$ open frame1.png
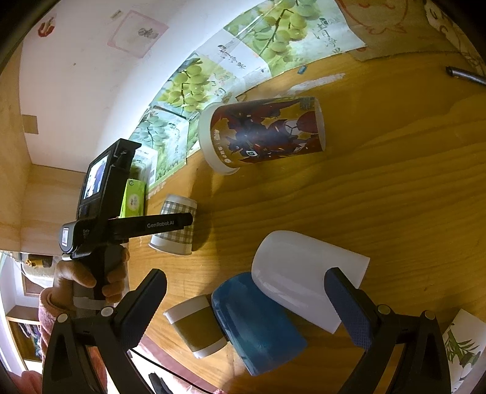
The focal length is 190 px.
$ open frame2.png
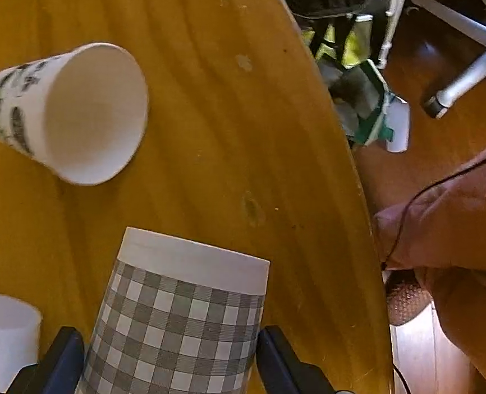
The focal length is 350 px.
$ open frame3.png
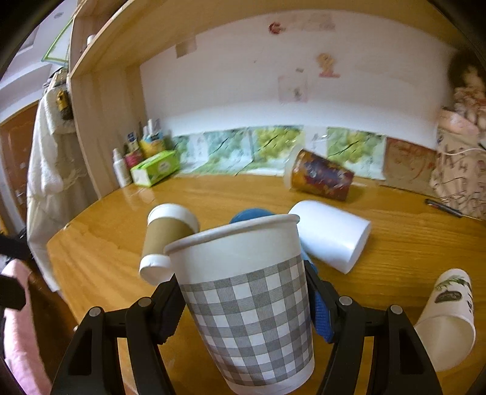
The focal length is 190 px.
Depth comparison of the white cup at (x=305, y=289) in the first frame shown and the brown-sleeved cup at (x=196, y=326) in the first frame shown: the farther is the brown-sleeved cup.
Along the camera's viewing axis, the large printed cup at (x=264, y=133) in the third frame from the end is 161 millimeters out.
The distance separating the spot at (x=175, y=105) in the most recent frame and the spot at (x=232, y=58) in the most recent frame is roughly 255 millimeters.
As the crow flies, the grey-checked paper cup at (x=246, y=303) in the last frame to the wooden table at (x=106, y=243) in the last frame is 338 millimeters.
